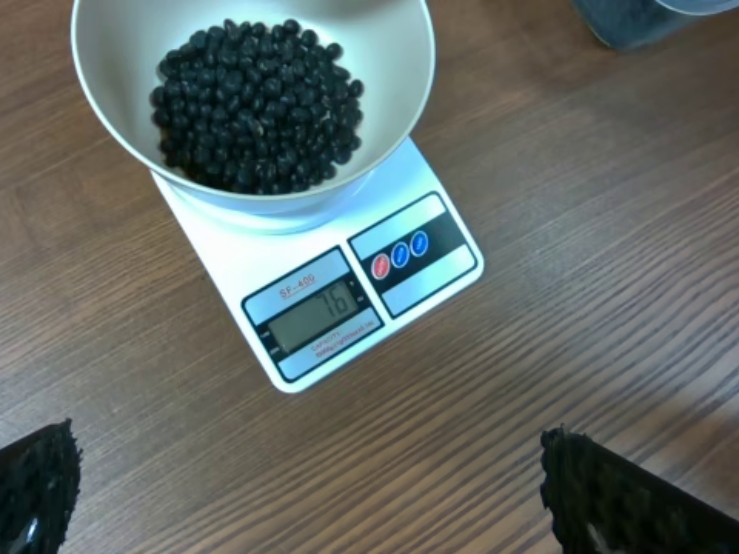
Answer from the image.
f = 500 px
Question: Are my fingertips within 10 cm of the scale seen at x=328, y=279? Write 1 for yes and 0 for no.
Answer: 0

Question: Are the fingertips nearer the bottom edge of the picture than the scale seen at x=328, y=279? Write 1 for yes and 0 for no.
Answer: 1

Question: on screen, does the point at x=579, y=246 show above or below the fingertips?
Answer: above

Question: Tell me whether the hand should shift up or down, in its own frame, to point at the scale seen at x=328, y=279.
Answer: down

